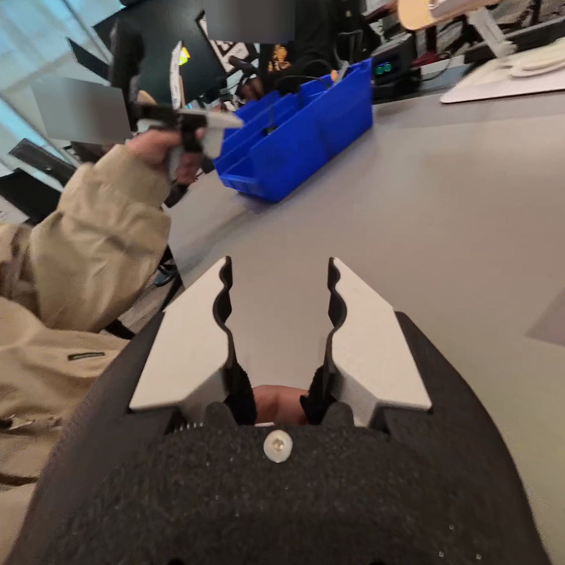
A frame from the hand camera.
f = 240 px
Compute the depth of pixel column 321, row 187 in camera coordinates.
403mm.
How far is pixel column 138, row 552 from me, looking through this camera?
37mm.
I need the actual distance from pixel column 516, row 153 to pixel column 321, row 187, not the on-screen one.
239mm.
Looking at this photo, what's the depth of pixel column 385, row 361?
72mm.
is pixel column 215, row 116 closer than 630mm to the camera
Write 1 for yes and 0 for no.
1
